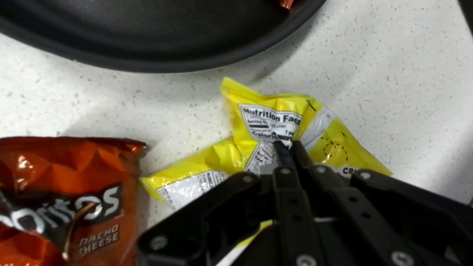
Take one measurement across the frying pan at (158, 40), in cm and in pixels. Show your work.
True size ≈ 14.2 cm
Opposite edges: (9, 36), (289, 36)
Size in pixels = 289 - 9 = 280 px
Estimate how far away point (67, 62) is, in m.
0.179
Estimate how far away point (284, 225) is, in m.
0.083
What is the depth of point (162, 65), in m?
0.143
